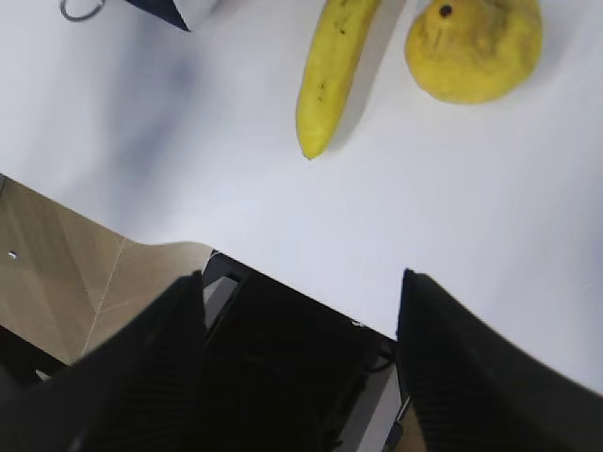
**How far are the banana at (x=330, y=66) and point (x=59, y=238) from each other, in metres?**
About 1.316 metres

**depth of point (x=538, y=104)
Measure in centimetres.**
About 29.2 centimetres

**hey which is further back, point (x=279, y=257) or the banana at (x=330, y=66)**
Point (x=279, y=257)

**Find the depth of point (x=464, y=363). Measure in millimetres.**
About 79 millimetres

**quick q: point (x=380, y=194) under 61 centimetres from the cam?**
Yes

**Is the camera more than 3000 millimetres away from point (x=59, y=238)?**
No

